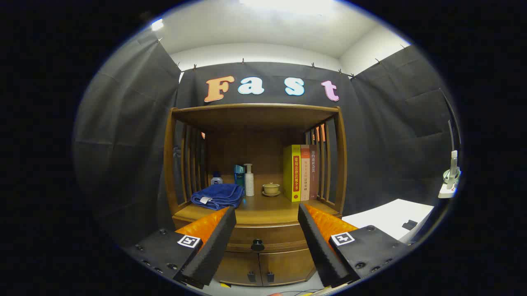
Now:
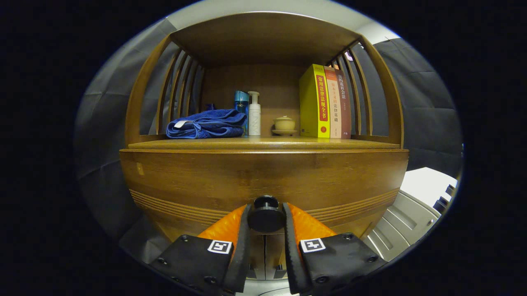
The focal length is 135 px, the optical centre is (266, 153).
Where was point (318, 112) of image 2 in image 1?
[292, 186]
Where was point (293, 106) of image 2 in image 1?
[278, 171]
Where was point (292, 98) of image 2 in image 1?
[277, 163]
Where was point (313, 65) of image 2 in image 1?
[292, 146]
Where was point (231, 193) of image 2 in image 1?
[243, 242]
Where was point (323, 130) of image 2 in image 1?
[296, 197]
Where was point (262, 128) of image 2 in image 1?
[255, 190]
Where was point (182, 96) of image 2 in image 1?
[195, 169]
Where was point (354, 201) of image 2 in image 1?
[302, 244]
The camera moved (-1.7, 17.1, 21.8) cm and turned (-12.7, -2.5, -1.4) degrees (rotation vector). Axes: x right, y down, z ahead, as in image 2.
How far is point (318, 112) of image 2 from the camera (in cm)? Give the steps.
Match in image 1: (292, 186)
Lens distortion: too large to triangulate
Depth ≈ 34.9 cm
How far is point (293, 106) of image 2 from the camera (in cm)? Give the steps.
Match in image 1: (278, 171)
Lens distortion: too large to triangulate
Depth ≈ 50.4 cm
